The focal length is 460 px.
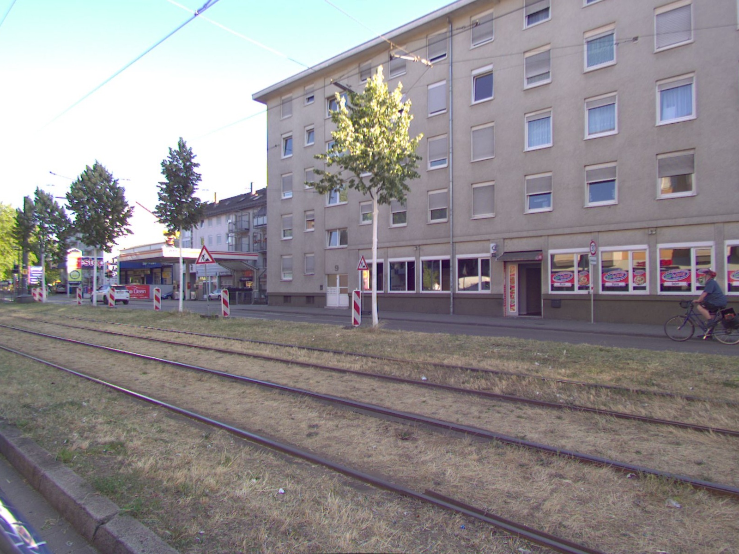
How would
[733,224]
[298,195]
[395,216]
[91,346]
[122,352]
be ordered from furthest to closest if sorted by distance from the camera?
[298,195]
[395,216]
[733,224]
[91,346]
[122,352]

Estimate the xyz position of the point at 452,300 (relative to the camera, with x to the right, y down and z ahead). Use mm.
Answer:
(4129, 1140, 22798)

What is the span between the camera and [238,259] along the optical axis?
170 feet

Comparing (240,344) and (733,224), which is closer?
(240,344)

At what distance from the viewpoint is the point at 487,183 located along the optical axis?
21.7 m

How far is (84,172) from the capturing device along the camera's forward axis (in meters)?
26.0

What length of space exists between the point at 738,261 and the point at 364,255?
55.1 ft

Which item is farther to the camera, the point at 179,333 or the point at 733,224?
the point at 733,224

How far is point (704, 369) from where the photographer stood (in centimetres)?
706

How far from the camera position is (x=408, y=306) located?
24505mm

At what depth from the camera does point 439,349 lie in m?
9.81

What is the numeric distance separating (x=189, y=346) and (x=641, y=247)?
16.4 metres

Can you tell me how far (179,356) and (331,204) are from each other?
21.0 metres

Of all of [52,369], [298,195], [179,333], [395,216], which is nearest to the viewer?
[52,369]

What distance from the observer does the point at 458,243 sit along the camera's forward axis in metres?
22.6

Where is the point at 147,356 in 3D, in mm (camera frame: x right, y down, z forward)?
(-4397, 1536, 9083)

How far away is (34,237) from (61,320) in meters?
15.2

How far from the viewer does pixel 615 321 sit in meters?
18.2

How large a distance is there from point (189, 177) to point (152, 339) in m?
9.25

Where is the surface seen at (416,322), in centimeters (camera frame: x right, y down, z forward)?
(210, 196, 2039)

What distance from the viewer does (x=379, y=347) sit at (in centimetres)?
1036

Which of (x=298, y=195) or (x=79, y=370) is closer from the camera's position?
(x=79, y=370)

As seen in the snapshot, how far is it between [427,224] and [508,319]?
248 inches
